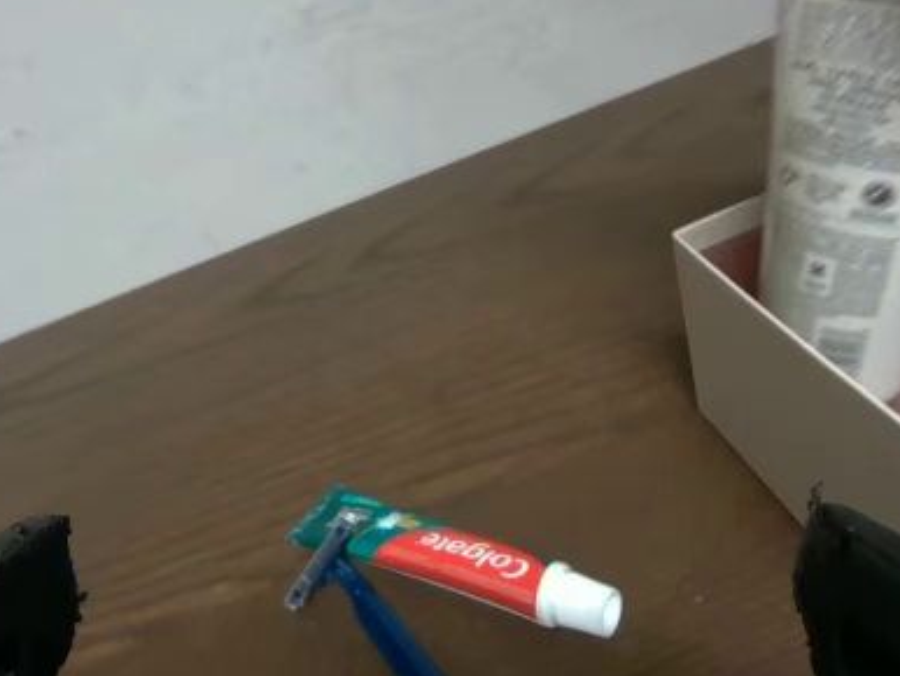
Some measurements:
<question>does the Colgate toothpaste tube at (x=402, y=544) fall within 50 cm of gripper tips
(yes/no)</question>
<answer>yes</answer>
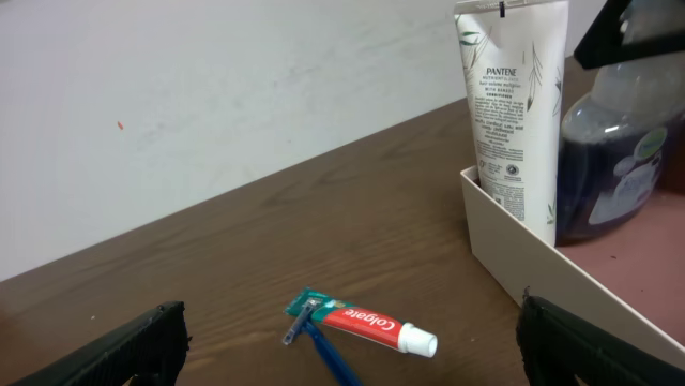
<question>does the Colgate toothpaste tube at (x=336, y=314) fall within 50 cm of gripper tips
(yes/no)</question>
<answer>yes</answer>
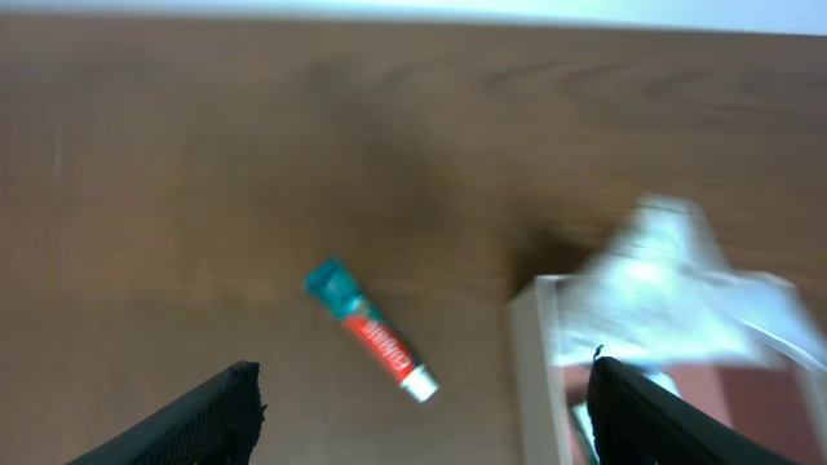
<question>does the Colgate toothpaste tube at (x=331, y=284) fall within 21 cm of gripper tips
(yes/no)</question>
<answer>no</answer>
